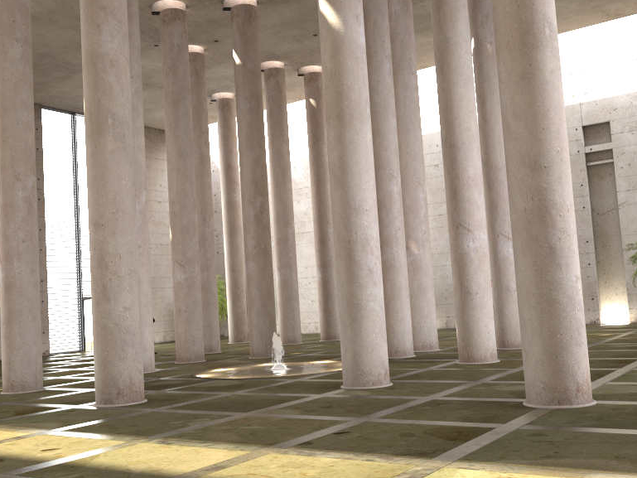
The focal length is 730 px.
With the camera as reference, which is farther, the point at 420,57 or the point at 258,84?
the point at 420,57

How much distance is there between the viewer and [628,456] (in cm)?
629

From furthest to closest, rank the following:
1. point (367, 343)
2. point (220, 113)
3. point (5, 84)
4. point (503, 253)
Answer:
point (220, 113) → point (503, 253) → point (5, 84) → point (367, 343)

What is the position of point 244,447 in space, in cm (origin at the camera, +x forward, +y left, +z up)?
(769, 77, -219)

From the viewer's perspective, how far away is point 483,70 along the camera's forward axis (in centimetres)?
1894

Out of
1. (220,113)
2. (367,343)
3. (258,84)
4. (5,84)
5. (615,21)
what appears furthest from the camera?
(220,113)

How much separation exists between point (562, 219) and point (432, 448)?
12.0 ft

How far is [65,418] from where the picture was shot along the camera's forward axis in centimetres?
1075

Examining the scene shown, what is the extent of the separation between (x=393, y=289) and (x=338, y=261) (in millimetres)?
5651

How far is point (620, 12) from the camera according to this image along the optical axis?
980 inches

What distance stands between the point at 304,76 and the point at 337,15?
1603cm

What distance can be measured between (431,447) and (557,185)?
12.8ft

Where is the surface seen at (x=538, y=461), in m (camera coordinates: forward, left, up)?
(6.27, -1.87, -1.90)

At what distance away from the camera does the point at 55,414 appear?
1129cm

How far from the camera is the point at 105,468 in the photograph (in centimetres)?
707

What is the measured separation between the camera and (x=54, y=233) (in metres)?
31.0

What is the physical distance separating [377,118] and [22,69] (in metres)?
8.25

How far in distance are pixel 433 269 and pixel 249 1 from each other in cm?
1398

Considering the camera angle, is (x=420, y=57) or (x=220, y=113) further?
(x=220, y=113)

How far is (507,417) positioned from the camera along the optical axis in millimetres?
8578

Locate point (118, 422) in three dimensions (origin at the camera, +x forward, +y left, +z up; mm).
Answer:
(10017, 2747, -2520)

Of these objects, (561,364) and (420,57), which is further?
(420,57)

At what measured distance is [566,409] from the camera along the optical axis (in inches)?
348
